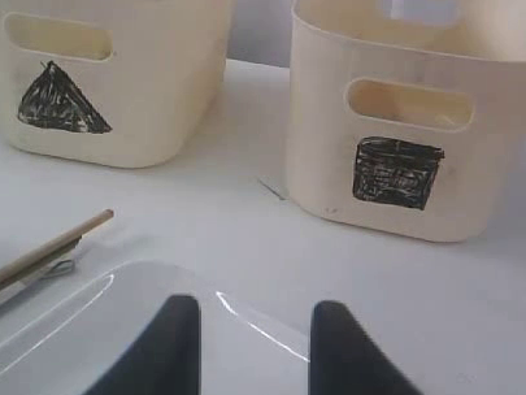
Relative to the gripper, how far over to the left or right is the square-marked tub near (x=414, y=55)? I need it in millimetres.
Right by 89mm
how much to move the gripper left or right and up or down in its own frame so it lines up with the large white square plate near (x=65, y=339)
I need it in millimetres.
Left by 97mm, down by 126mm
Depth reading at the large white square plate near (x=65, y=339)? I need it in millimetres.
Approximately 334mm
